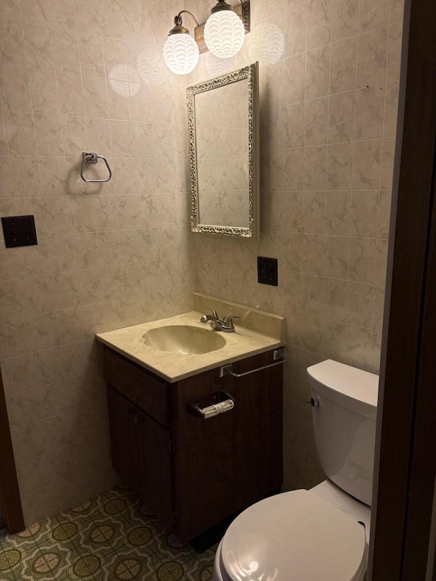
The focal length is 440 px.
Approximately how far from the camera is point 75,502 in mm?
2168

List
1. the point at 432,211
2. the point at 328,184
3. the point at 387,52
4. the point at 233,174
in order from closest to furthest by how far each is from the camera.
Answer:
the point at 432,211, the point at 387,52, the point at 328,184, the point at 233,174

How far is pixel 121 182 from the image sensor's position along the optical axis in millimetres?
2072

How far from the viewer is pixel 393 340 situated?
0.52 metres

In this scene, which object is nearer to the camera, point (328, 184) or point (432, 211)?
point (432, 211)

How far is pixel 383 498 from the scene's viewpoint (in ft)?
1.86

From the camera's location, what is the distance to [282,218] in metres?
1.87

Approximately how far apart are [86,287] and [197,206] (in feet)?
2.21

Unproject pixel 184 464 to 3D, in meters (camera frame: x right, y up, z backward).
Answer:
(-0.13, -0.68, -1.74)

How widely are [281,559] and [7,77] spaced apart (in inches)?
76.2

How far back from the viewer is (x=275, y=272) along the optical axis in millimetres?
1946

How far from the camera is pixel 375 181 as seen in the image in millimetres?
1505

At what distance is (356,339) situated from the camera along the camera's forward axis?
1.67 metres

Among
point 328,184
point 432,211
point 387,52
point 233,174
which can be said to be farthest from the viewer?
point 233,174

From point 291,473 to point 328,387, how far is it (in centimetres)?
73

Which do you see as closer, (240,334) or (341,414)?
(341,414)

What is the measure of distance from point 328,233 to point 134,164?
3.24ft

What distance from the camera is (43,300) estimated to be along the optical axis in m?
1.94

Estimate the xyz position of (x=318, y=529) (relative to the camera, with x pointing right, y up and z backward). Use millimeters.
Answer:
(307, -731, -1353)

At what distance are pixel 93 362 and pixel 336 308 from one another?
3.84ft

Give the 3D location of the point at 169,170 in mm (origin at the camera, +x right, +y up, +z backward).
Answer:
(-244, 600, -2213)

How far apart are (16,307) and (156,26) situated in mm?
1429

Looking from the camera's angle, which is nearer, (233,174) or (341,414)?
(341,414)
